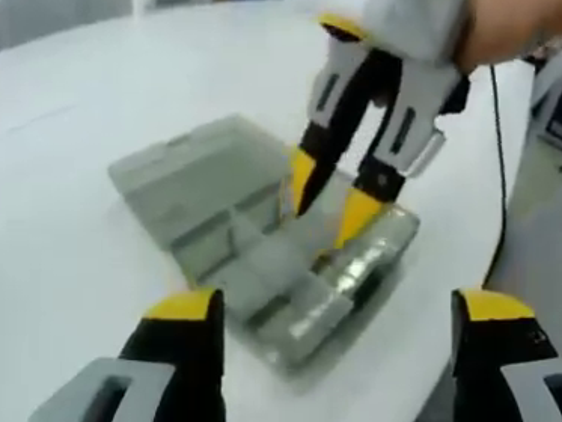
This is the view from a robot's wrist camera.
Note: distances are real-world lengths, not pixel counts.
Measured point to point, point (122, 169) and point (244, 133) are 14 centimetres apart.
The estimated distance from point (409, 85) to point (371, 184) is 6 centimetres.
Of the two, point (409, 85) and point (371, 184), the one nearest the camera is point (409, 85).
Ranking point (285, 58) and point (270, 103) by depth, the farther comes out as point (285, 58).
